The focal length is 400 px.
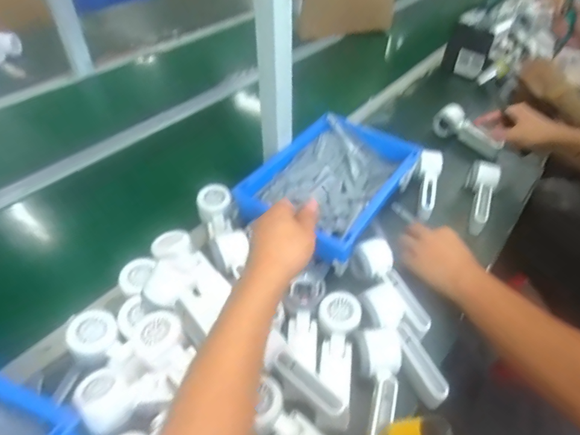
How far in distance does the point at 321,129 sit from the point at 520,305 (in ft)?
1.58

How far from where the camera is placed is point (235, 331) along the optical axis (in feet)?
1.07

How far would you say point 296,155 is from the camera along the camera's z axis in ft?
2.46

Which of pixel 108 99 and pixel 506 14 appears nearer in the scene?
pixel 108 99

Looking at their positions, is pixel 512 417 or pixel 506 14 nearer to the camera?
pixel 512 417

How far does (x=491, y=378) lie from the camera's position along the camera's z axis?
614mm

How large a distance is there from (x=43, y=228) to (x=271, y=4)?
0.61m

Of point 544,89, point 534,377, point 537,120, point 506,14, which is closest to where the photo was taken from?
point 534,377

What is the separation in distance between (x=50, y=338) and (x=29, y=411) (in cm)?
15.5

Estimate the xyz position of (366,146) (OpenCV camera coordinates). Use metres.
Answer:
(0.151, -0.140, 0.784)

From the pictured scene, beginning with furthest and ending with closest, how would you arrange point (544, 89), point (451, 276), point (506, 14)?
point (506, 14) > point (544, 89) > point (451, 276)

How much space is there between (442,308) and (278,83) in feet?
1.46

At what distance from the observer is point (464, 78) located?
114.3 centimetres

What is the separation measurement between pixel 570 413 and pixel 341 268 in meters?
0.33

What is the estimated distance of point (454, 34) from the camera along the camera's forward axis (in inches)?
42.87

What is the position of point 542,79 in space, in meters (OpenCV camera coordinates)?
(0.648, -0.352, 0.996)

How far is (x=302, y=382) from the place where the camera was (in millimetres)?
445

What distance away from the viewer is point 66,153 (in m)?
1.07

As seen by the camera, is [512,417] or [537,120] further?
[537,120]

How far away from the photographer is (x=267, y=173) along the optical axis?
708 mm

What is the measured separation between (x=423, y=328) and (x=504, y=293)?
0.369ft

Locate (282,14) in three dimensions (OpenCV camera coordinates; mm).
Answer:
(-10, -287, 571)

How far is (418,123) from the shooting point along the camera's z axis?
3.351 feet
